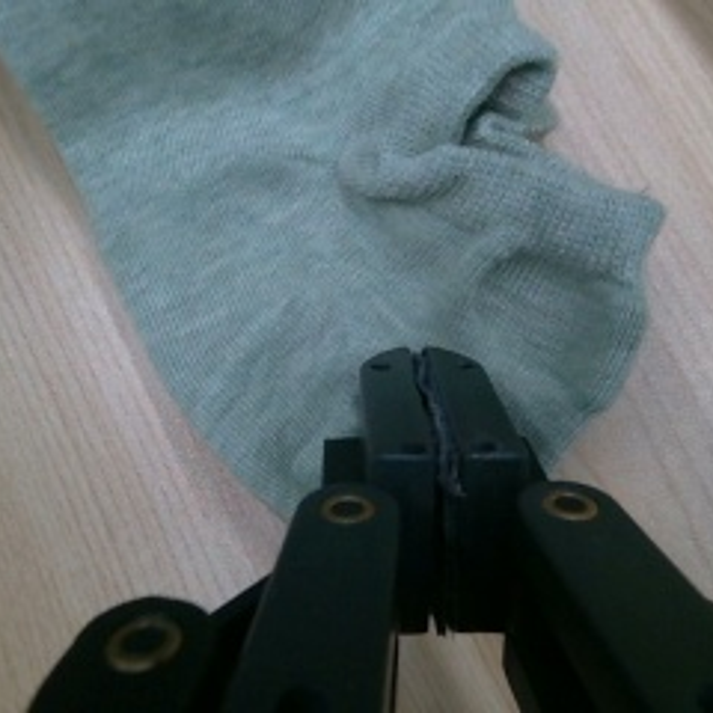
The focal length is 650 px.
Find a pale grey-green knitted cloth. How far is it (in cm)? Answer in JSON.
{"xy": [343, 218], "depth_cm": 10.8}
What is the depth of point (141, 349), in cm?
12.0
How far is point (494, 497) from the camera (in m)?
0.066
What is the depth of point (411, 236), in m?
0.104
